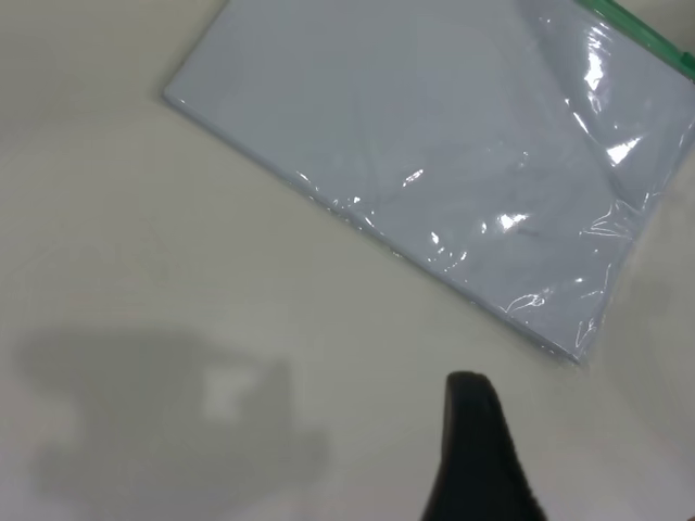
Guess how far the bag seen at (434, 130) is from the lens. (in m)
0.445 metres
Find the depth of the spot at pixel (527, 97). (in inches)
18.4 inches
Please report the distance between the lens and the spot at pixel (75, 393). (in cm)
36.5 centimetres
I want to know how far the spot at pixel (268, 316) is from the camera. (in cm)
40.0 centimetres
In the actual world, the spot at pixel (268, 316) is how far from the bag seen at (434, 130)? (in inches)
6.6 inches
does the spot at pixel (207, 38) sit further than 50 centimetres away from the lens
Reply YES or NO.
NO
